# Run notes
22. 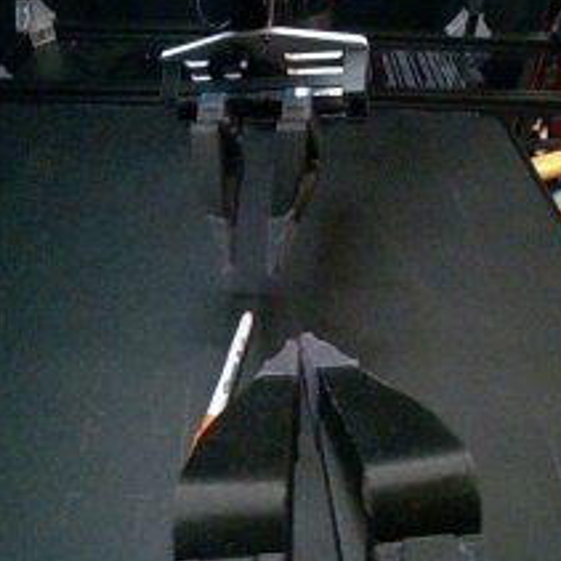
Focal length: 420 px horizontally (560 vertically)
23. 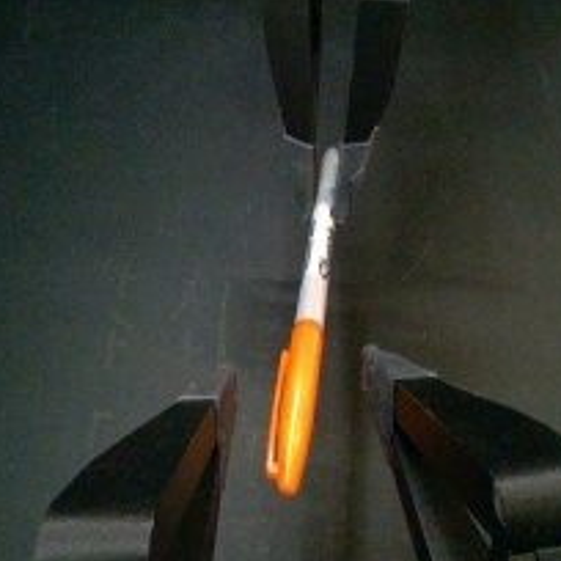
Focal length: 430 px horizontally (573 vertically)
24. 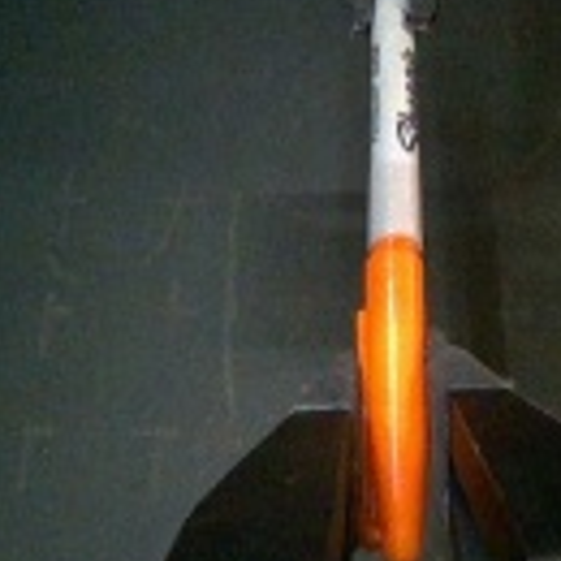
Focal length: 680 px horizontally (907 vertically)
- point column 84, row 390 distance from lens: 265 mm.
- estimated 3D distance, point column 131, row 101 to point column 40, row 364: 95 mm.
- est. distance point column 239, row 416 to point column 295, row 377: 23 mm.
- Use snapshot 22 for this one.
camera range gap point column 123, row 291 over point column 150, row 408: 65 mm.
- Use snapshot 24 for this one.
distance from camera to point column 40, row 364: 271 mm.
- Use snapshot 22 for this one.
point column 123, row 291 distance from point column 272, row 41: 219 mm.
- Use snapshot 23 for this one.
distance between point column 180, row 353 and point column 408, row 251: 174 mm.
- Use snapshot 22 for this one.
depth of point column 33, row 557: 259 mm.
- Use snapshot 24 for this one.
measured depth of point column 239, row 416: 254 mm.
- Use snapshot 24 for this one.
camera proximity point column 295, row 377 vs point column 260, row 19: Point column 295, row 377.
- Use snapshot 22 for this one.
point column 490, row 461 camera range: 299 mm.
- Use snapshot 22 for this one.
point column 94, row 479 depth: 287 mm.
